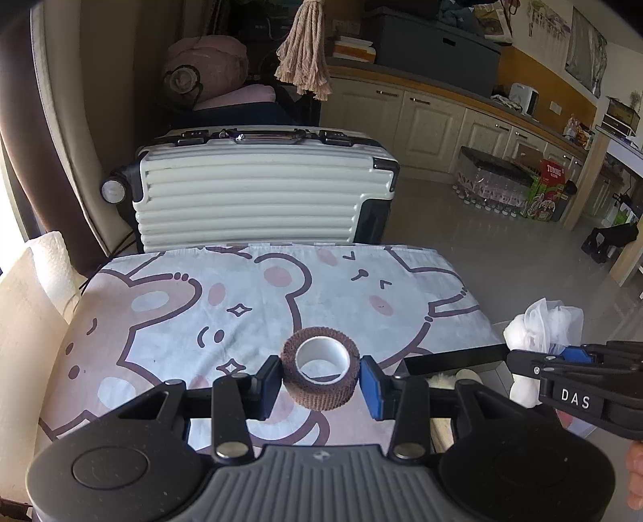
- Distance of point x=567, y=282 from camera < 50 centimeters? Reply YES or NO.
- NO
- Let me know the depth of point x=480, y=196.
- 125.8 centimeters
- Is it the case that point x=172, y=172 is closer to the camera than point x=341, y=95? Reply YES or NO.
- YES
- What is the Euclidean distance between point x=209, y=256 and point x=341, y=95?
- 101.6 centimeters
